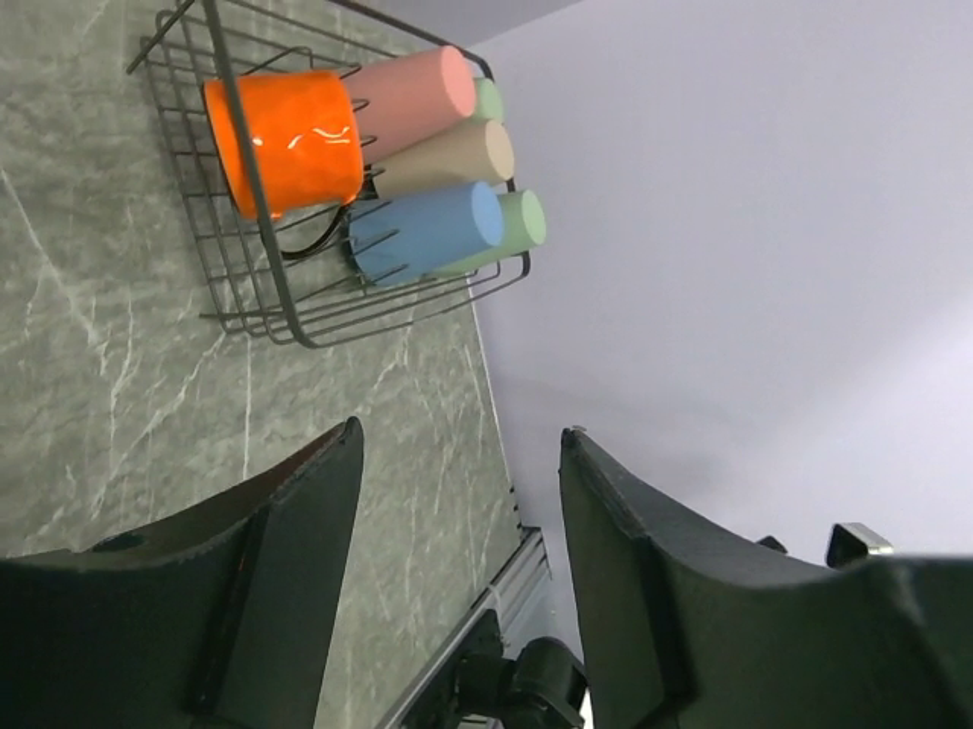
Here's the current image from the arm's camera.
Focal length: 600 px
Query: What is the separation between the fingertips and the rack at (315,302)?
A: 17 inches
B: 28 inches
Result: A
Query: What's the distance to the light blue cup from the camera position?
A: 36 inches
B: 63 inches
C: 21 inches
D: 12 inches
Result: C
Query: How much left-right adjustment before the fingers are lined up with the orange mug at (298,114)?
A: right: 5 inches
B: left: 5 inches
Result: B
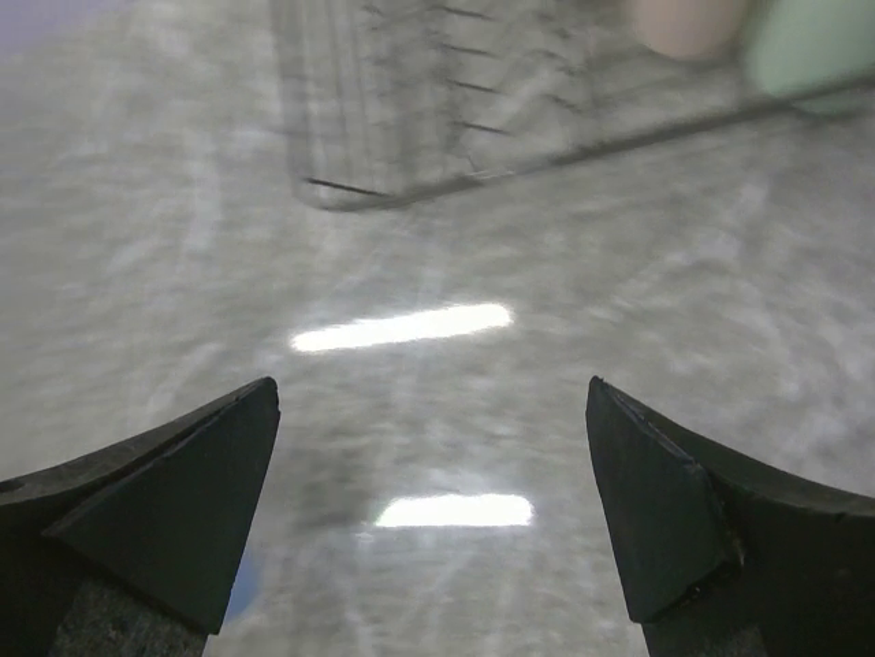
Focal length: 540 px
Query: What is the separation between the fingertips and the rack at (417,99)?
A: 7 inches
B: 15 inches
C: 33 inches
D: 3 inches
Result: B
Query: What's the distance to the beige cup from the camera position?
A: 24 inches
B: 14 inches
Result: B
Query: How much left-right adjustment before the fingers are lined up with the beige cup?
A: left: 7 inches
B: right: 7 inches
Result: B
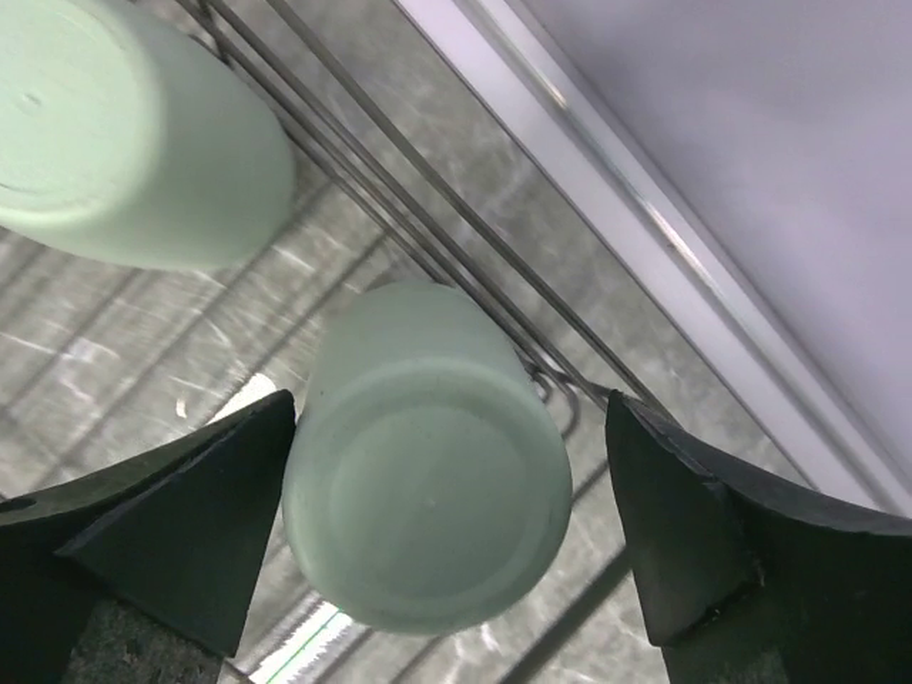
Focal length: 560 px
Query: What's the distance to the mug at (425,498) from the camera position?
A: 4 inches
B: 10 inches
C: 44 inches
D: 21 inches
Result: A
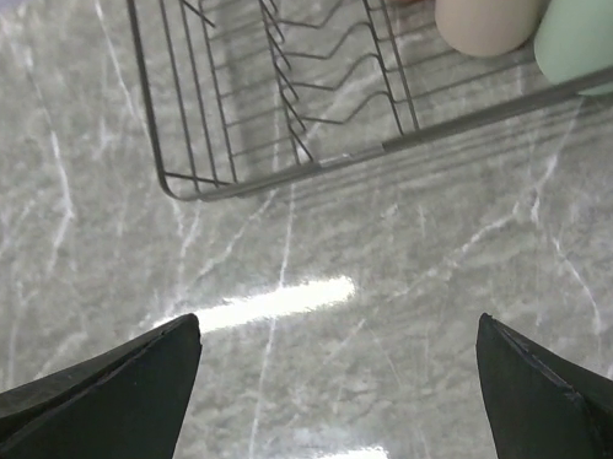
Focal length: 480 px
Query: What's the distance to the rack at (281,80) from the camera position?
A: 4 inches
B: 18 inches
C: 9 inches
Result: B
